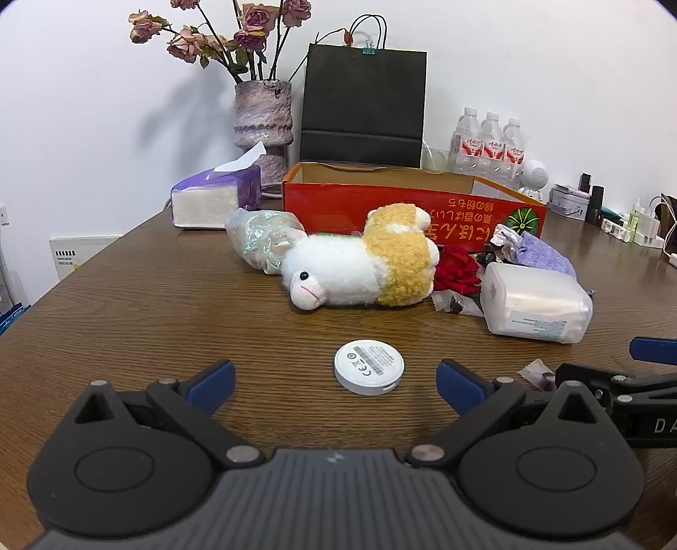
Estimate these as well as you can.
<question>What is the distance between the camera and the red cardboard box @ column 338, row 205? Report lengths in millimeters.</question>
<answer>It's 328 mm away.</answer>
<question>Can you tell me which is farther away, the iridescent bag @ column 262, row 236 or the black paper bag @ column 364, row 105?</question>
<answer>Looks like the black paper bag.</answer>
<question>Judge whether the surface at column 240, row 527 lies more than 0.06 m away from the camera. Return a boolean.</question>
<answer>false</answer>
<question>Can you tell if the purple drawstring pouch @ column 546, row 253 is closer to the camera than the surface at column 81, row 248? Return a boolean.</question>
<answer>true</answer>
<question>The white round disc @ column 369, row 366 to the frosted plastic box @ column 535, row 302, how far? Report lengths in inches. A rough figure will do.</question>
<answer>About 5 in, straight-line.</answer>
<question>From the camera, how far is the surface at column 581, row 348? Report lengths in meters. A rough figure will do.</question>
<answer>I'd estimate 0.20 m.</answer>
